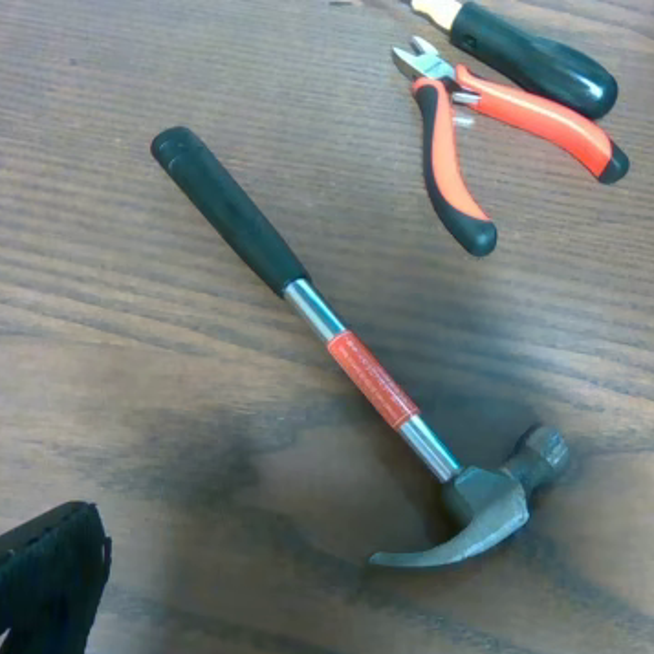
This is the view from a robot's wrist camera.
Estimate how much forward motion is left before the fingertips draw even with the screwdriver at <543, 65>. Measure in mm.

196 mm

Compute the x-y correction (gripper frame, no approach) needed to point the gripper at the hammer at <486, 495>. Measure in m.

0.025 m right / 0.042 m down

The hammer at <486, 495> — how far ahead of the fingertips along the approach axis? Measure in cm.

5.8 cm

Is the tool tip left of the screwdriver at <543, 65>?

yep

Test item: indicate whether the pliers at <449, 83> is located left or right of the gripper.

right

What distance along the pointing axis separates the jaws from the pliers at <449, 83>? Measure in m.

0.192 m

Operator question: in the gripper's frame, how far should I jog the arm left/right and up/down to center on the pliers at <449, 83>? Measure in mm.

21 mm right / 56 mm up

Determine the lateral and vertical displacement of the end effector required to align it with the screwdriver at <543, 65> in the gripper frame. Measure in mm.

59 mm right / 63 mm up

